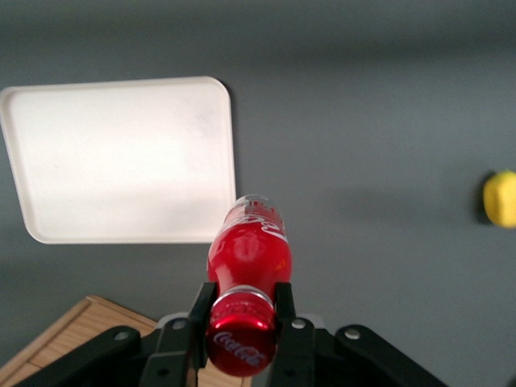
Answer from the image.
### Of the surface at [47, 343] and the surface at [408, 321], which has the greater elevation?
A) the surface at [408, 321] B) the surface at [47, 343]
B) the surface at [47, 343]

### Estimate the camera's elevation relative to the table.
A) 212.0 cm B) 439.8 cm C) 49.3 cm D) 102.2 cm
C) 49.3 cm

